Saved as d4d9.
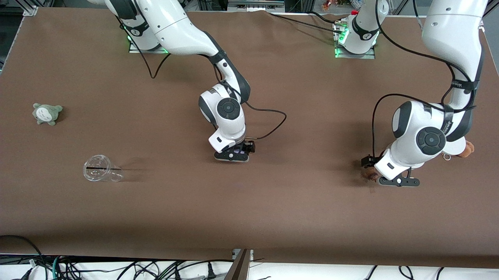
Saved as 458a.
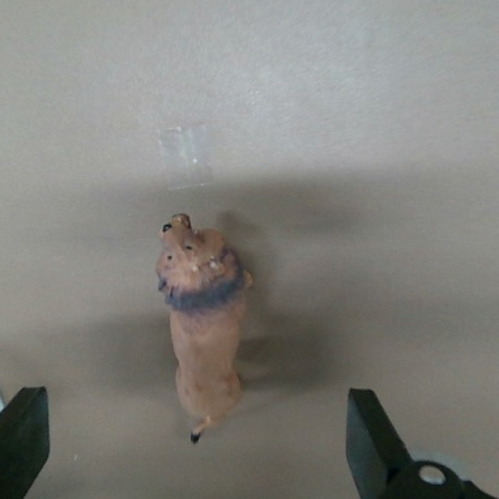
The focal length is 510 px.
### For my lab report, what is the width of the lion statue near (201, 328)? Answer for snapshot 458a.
1.3 inches

